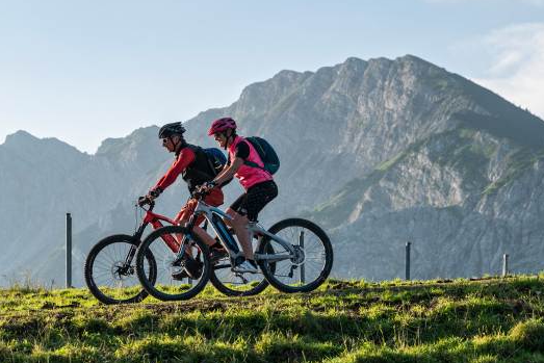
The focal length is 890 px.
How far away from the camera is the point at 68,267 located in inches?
1002

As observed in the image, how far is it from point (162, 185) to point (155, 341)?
3258 millimetres

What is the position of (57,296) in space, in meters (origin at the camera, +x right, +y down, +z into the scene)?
(-4.54, 2.45, 18.56)

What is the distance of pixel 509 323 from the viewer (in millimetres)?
13259

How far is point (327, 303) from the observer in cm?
1429

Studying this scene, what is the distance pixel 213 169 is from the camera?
1513 cm

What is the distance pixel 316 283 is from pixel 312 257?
1.56 ft

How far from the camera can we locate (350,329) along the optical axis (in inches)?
518

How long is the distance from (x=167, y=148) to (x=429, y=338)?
5.44 metres

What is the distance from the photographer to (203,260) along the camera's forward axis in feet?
49.5

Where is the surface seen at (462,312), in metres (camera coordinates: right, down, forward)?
(2.85, 1.99, 13.65)

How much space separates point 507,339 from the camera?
12515 mm

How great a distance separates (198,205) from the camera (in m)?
15.1

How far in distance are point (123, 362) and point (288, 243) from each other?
173 inches

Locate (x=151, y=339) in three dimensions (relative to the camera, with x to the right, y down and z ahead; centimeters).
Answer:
(-171, 223, 1245)

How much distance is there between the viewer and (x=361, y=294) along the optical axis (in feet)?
49.3

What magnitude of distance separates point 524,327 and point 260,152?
510 cm

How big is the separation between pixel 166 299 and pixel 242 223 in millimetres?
1910
